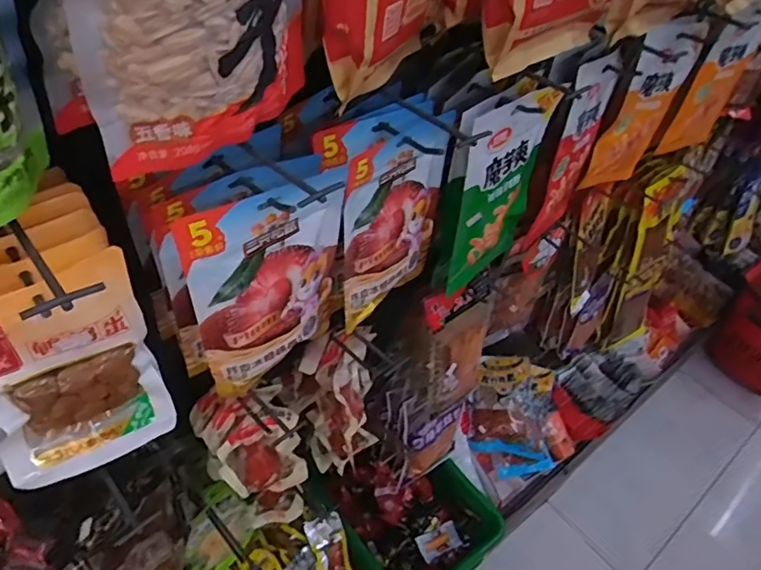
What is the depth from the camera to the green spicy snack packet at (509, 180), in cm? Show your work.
Opposite edges: (523, 95), (457, 292)
Real span across the view ≈ 24.5 cm
Span in pixels = √((523 - 457)² + (292 - 95)²) = 208 px
Focal length ≈ 550 px
Distance = focal length · real span / span in pixels = 550 · 24.5 / 208 = 64.8 cm
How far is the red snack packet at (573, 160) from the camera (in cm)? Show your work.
Opposite edges: (601, 57), (534, 242)
Real span across the view ≈ 25.8 cm
Span in pixels = √((601 - 534)² + (242 - 57)²) = 197 px
Distance = focal length · real span / span in pixels = 550 · 25.8 / 197 = 72.0 cm
